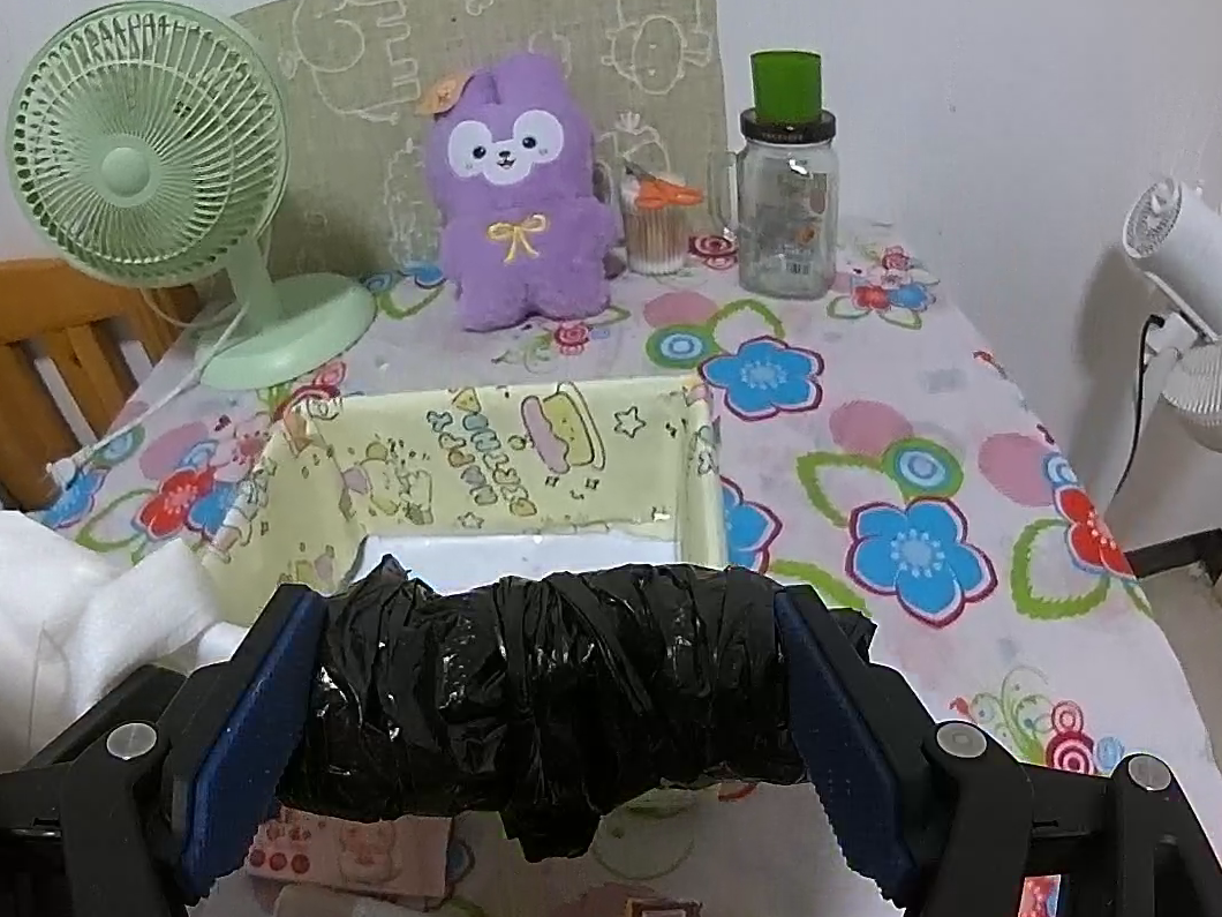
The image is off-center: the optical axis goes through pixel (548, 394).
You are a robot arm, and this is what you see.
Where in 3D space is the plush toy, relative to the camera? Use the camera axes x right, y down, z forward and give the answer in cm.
(-1.2, -13.2, 51.6)
